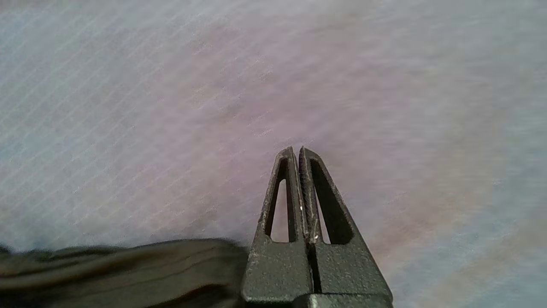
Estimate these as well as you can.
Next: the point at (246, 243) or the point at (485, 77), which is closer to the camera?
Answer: The point at (485, 77)
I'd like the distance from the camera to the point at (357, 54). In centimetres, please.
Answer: Approximately 12.5 cm
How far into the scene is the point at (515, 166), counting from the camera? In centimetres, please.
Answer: Approximately 11.9 cm
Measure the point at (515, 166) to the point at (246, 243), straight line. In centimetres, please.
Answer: Approximately 13.0 cm
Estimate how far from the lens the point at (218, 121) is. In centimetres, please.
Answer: Approximately 13.8 cm
